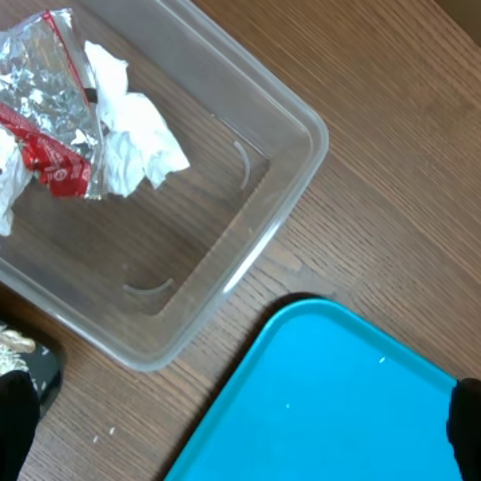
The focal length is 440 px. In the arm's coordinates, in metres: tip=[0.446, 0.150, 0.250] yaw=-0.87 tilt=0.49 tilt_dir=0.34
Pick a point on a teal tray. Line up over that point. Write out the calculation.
Teal tray: pixel (328, 412)
Going straight down, the gripper lands at: (184, 283)
Offset right in the image: about 0.121 m
Offset up in the image: about -0.110 m
Image right, in the arm's axes = (cos(yaw), sin(yaw)) = (cos(-0.87), sin(-0.87)) = (0.645, -0.764)
Image up, in the arm's axes = (-sin(yaw), cos(yaw)) = (0.764, 0.645)
Move = offset right * image right + offset up * image up = 0.121 * (0.645, -0.764) + (-0.110) * (0.764, 0.645) = (-0.006, -0.163) m
Target = tip + move = (0.446, 0.150) + (-0.006, -0.163) = (0.440, -0.013) m
Distance to move = sqrt((-0.006)^2 + (-0.163)^2) = 0.163 m
Lined up before moving (within 0.02 m)? 0.163 >= 0.02, so no
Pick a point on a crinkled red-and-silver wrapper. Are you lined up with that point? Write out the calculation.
Crinkled red-and-silver wrapper: pixel (24, 66)
Going straight down, the gripper lands at: (184, 283)
Offset right in the image: about -0.104 m
Offset up in the image: about 0.143 m
Image right, in the arm's axes = (cos(yaw), sin(yaw)) = (cos(-0.87), sin(-0.87)) = (0.645, -0.764)
Image up, in the arm's axes = (-sin(yaw), cos(yaw)) = (0.764, 0.645)
Move = offset right * image right + offset up * image up = -0.104 * (0.645, -0.764) + 0.143 * (0.764, 0.645) = (0.042, 0.172) m
Target = tip + move = (0.446, 0.150) + (0.042, 0.172) = (0.488, 0.322) m
Distance to move = sqrt(0.042^2 + 0.172^2) = 0.177 m
Lined up (within 0.02 m)? 0.177 >= 0.02, so no
